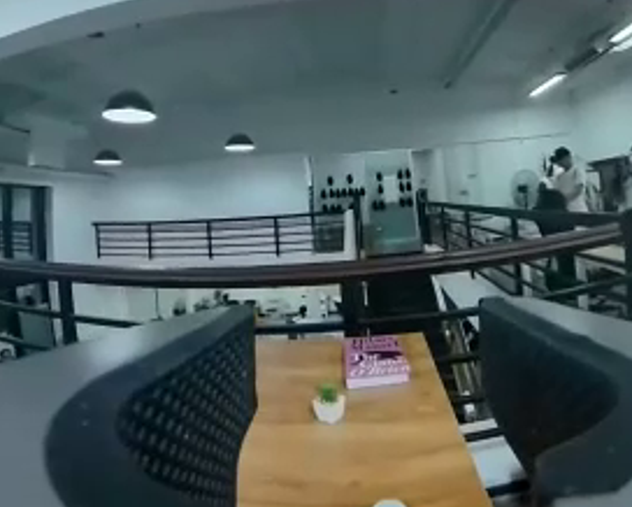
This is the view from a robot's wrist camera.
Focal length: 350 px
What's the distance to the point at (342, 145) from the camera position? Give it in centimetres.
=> 612.6
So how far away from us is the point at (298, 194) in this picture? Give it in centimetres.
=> 691.3
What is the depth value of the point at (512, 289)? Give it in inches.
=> 128.0
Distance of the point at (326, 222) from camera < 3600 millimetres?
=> no
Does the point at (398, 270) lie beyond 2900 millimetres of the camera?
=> no
